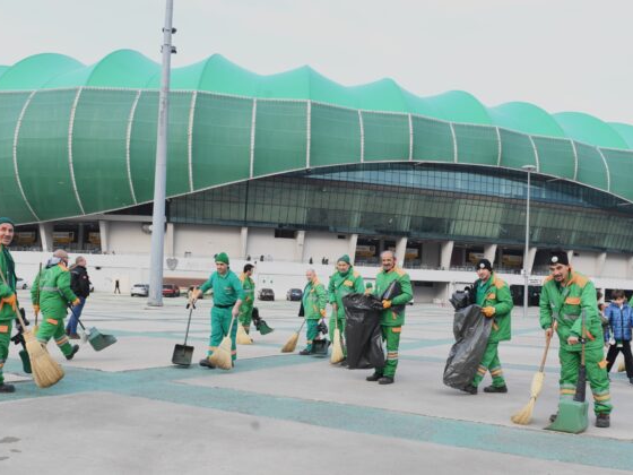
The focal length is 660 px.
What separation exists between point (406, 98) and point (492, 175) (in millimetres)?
12893

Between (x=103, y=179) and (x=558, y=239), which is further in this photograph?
(x=558, y=239)

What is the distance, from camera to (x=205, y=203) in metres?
62.4

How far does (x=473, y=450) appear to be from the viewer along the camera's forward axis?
5573 millimetres

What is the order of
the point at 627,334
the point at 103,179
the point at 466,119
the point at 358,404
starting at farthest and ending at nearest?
1. the point at 466,119
2. the point at 103,179
3. the point at 627,334
4. the point at 358,404

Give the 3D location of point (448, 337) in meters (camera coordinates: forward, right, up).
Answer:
(19.27, 3.82, -2.90)

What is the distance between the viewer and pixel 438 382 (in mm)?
9666

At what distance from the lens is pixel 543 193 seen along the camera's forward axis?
7332cm

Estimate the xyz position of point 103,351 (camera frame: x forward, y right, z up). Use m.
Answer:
(11.76, -3.79, -2.02)

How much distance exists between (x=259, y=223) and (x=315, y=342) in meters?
52.3

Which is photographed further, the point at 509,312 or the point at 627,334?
the point at 627,334

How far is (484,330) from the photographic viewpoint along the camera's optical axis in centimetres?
859

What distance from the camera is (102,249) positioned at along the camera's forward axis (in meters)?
62.6

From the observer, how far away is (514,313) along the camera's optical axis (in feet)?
165

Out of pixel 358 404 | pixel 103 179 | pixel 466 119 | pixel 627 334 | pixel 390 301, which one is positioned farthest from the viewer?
pixel 466 119

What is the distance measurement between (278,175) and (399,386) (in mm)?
54529

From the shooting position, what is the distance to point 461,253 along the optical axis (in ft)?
261

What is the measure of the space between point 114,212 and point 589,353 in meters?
58.8

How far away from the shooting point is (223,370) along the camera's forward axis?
9845 mm

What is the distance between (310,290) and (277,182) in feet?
167

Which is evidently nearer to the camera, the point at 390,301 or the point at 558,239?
the point at 390,301

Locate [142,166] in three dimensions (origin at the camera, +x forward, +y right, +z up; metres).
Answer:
(57.73, -15.13, 6.16)

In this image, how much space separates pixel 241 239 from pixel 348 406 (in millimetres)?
57598
